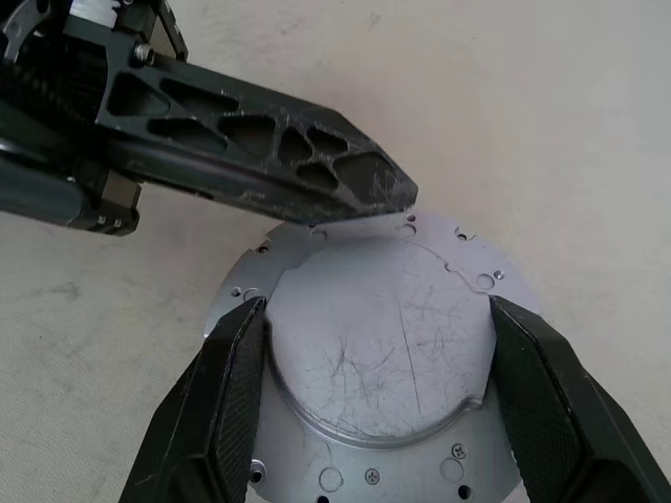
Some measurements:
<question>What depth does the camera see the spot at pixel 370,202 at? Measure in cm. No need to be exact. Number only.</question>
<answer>10</answer>
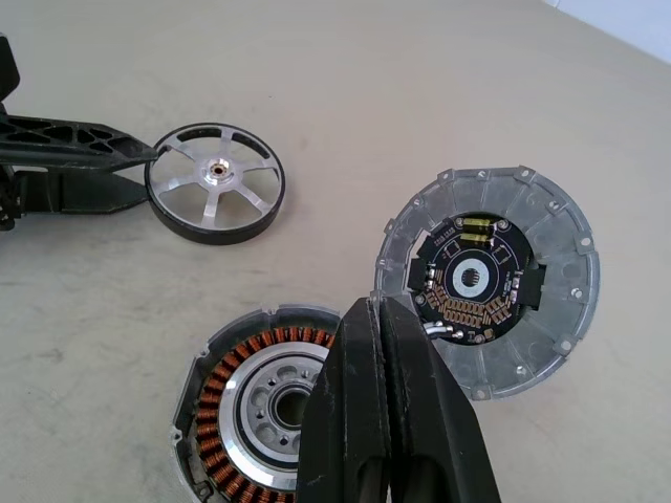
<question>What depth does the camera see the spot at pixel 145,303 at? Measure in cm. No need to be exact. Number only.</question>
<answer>22</answer>
